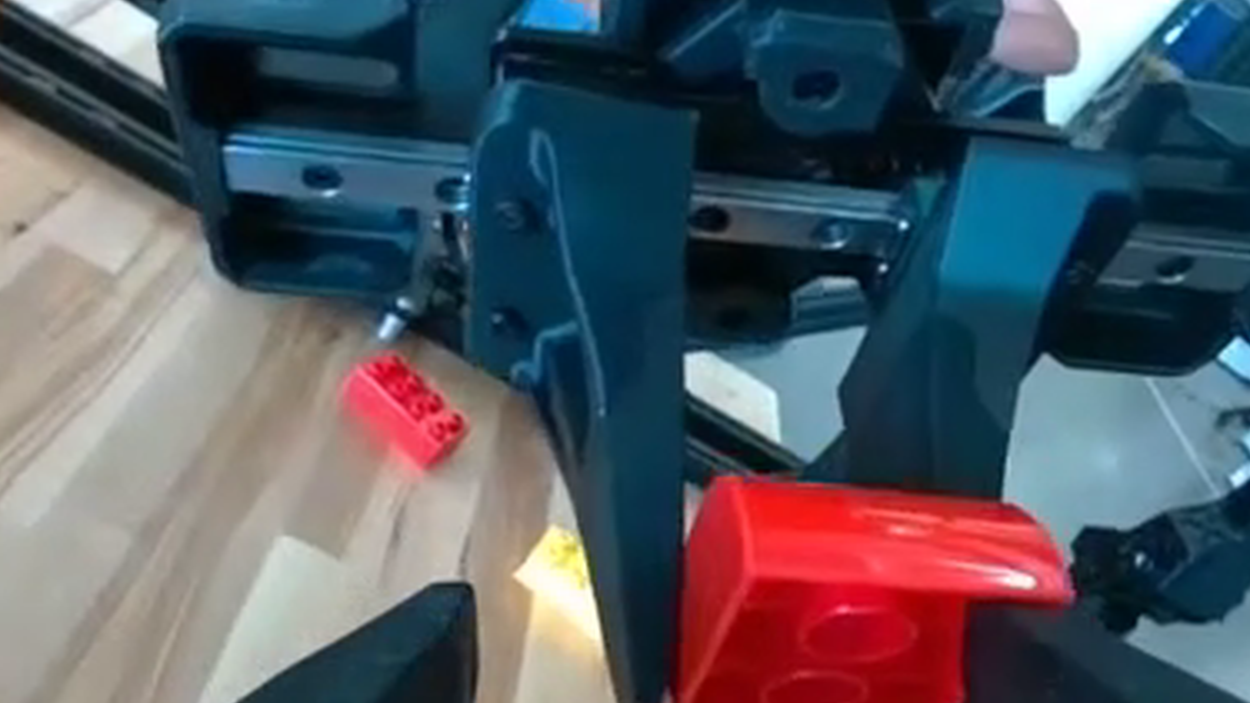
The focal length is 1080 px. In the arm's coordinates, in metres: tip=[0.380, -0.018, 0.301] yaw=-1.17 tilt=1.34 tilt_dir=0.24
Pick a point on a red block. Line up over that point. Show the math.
Red block: at (841, 574)
Where the gripper would land: (743, 641)
Gap right in the image ≈ 0.004 m
Gap up in the image ≈ 0.003 m
Image right, in the arm's axes = (cos(yaw), sin(yaw)) = (cos(-1.17), sin(-1.17)) = (0.390, -0.921)
Image up, in the arm's axes = (-sin(yaw), cos(yaw)) = (0.921, 0.390)
Move = gap right × image right + gap up × image up = 0.004 × (0.390, -0.921) + 0.003 × (0.921, 0.390) = (0.004, -0.003) m
Goal = tip + move = (0.380, -0.018) + (0.004, -0.003) = (0.384, -0.021) m
Distance to move = √(0.004² + (-0.003)²) = 0.005 m
Lined up before moving (within 0.02 m)? 0.005 < 0.02, so yes
